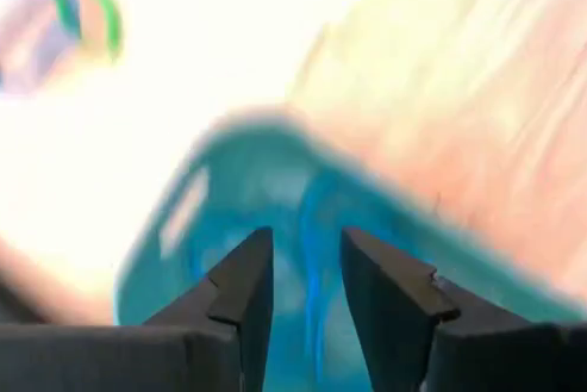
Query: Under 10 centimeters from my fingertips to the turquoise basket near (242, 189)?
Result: yes
